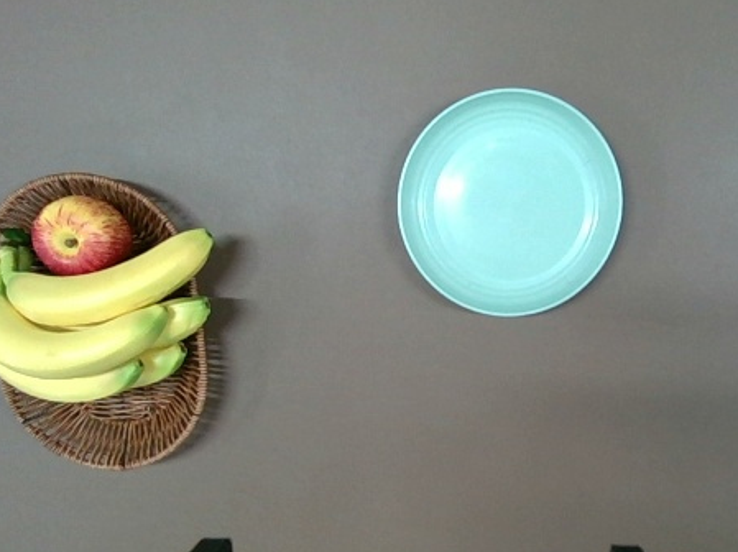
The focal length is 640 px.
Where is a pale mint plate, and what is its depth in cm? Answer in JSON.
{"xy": [510, 204], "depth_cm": 58.1}
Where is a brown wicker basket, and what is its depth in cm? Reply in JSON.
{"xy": [114, 434], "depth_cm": 62.8}
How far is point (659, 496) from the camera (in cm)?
63.6
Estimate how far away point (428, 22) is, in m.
0.560
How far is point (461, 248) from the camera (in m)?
0.590
